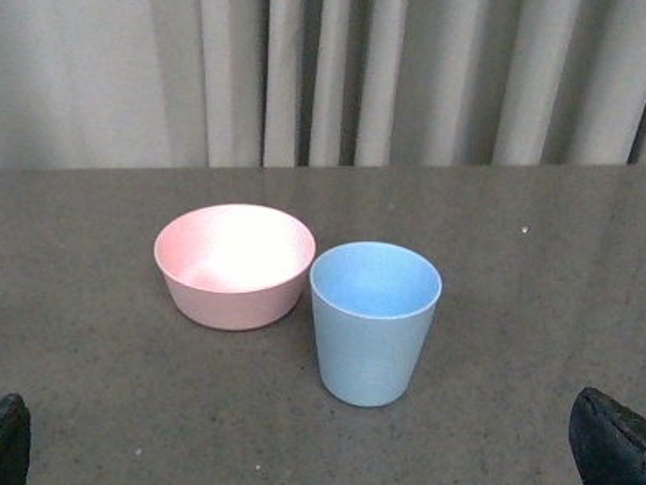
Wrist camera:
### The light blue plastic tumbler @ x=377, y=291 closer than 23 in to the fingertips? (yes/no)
yes

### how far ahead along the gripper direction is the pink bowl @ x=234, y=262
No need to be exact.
39 cm

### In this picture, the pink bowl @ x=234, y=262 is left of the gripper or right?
left

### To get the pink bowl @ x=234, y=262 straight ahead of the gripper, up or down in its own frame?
down

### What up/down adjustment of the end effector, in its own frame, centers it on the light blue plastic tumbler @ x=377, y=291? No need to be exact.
down 16 cm

